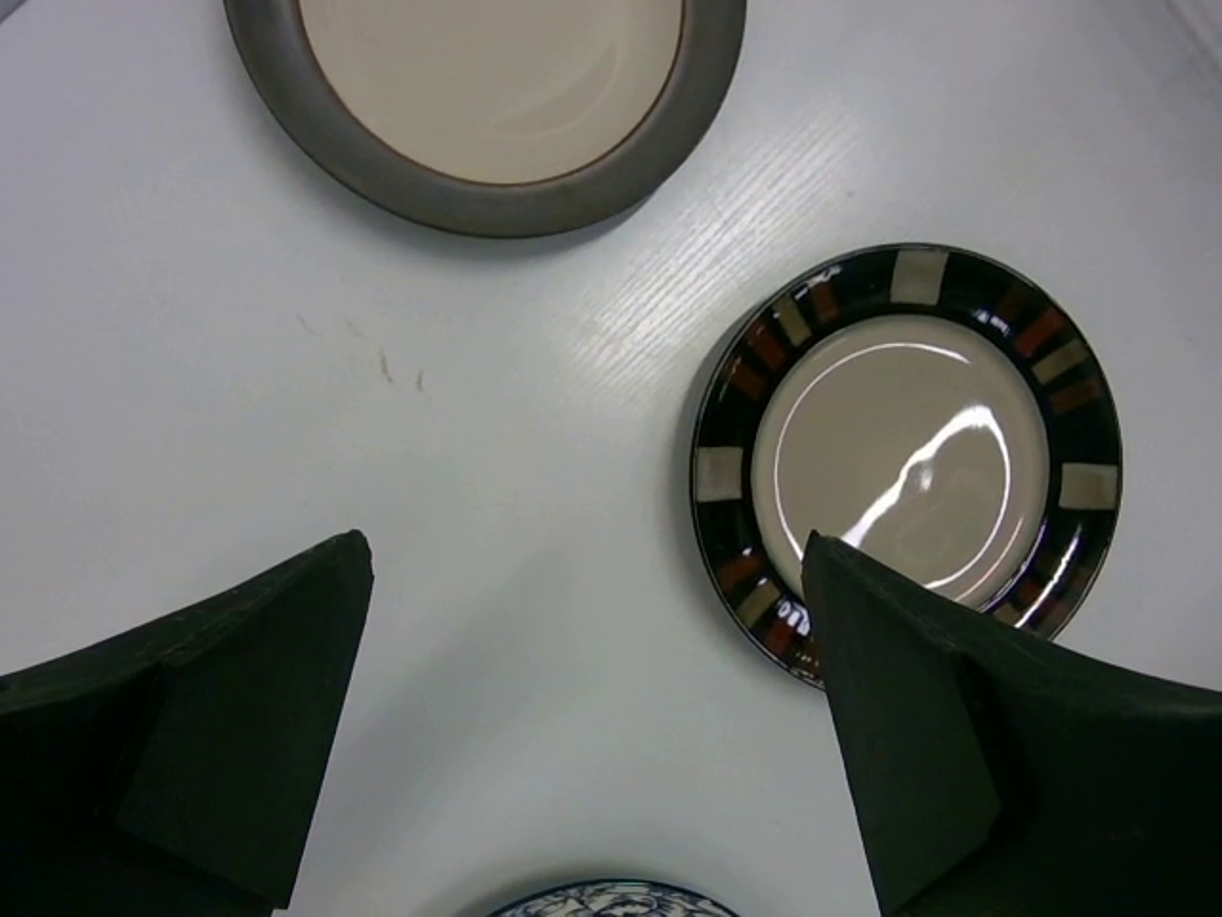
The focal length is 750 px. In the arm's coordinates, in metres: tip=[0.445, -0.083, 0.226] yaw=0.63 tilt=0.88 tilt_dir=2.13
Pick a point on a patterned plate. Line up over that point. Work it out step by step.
Patterned plate: at (898, 449)
Spot straight below the gripper: (563, 501)
Gap right in the image ≈ 0.167 m
Gap up in the image ≈ 0.024 m
Image right, in the arm's axes = (cos(yaw), sin(yaw)) = (cos(0.63), sin(0.63)) = (0.808, 0.589)
Image up, in the arm's axes = (-sin(yaw), cos(yaw)) = (-0.589, 0.808)
Move = gap right * image right + gap up * image up = 0.167 * (0.808, 0.589) + 0.024 * (-0.589, 0.808) = (0.121, 0.118) m
Goal = tip + move = (0.445, -0.083) + (0.121, 0.118) = (0.566, 0.035) m
Distance to move = sqrt(0.121^2 + 0.118^2) = 0.169 m
Lined up before the move (within 0.02 m)? 0.169 >= 0.02, so no
